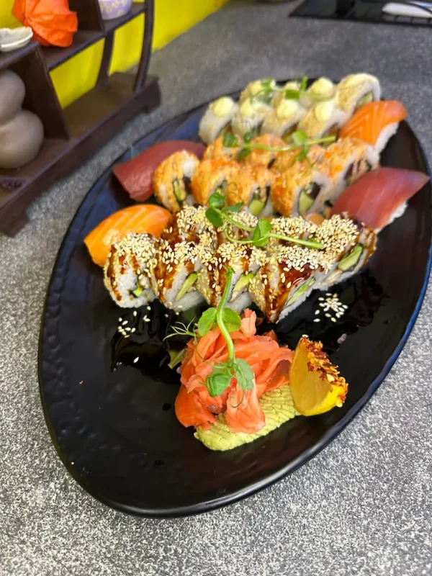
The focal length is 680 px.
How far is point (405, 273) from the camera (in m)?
0.342
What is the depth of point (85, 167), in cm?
47.8
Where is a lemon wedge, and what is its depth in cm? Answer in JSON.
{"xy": [315, 380], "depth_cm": 29.2}
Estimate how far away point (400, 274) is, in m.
0.343
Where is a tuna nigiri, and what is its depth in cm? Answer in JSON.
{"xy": [148, 165], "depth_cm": 41.1}
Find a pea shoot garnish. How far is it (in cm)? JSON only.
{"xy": [225, 329], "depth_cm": 29.8}
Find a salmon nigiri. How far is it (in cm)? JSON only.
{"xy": [124, 227], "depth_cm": 37.9}
